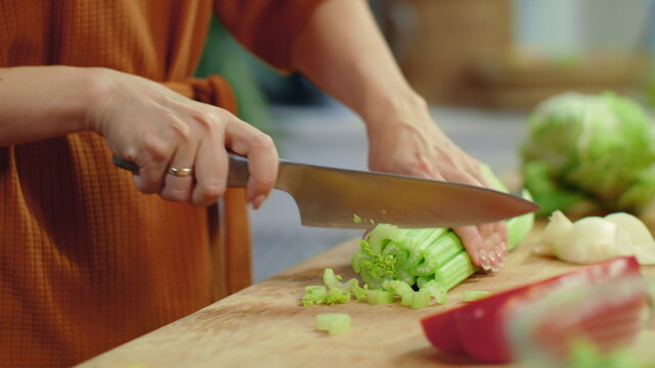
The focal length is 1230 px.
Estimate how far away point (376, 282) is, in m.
0.923
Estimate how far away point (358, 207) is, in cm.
94.8
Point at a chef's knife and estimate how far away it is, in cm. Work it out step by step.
Pixel: (378, 196)
Edge pixels: (114, 163), (537, 209)
Size in the image = sqrt((537 - 114)^2 + (209 - 163)^2) = 425 px
True size: about 32.5 cm
Depth = focal length * true size / size in the image = 1230 * 32.5 / 425 = 94.1 cm
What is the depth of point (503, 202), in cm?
94.0
